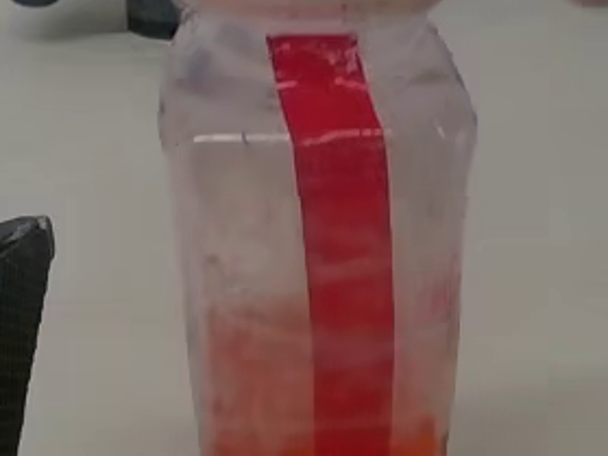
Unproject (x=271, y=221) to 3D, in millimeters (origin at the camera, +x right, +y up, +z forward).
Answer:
(-4, 1, 108)

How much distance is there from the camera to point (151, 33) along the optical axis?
50.8 centimetres

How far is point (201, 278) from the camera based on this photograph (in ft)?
0.380

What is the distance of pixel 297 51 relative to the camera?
0.105 metres

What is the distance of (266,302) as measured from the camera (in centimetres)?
11.5

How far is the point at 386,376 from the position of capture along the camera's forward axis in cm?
12.3

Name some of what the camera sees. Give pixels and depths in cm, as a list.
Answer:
- capped bottle [314, 271]: 11.2 cm

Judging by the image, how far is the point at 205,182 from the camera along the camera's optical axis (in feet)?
0.347

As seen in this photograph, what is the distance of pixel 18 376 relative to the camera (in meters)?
0.090

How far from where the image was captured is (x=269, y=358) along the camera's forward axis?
0.120 m
